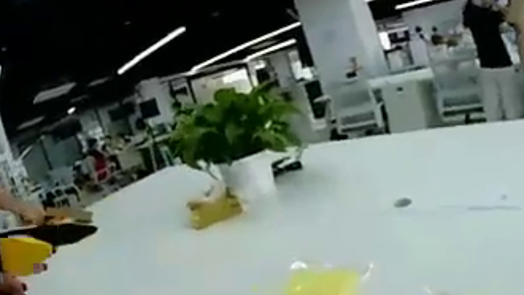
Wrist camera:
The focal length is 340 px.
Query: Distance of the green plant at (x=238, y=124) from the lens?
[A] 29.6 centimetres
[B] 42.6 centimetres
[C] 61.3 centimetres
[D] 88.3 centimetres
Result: D
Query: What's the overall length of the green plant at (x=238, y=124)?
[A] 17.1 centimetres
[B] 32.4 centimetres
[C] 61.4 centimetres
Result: B
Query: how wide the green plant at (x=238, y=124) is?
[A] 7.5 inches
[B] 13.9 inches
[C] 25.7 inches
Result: A
